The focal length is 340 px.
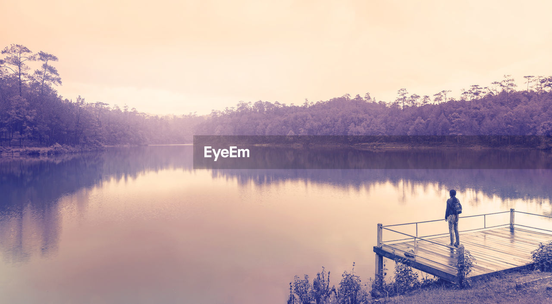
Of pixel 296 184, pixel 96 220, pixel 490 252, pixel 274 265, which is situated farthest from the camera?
pixel 296 184

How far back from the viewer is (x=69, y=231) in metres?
22.4

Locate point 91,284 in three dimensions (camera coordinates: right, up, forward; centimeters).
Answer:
(-817, -586, 1490)

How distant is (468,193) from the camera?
3706 cm

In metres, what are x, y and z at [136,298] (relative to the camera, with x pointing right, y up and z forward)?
(-5.74, -6.05, 13.88)

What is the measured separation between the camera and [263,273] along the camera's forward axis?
54.0 ft

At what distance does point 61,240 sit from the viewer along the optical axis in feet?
67.2

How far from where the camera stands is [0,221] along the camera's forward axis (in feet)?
79.6

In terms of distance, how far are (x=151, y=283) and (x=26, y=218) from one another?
53.8ft

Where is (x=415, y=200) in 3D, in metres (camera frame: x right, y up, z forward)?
(14.25, -4.90, 34.31)

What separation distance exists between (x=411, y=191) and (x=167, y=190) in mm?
28636

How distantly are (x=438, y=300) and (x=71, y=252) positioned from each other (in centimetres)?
1832

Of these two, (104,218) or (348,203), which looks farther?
(348,203)

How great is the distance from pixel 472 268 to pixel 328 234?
36.2ft

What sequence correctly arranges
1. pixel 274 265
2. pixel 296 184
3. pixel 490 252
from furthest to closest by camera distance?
pixel 296 184 → pixel 274 265 → pixel 490 252

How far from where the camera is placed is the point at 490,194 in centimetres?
3653

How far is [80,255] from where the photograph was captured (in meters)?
18.1

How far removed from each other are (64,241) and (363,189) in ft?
100

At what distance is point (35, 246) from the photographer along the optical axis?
19.2m

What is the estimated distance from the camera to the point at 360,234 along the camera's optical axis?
884 inches

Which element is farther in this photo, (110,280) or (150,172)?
(150,172)

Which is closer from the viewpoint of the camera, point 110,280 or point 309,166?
point 110,280

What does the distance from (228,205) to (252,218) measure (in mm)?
5940
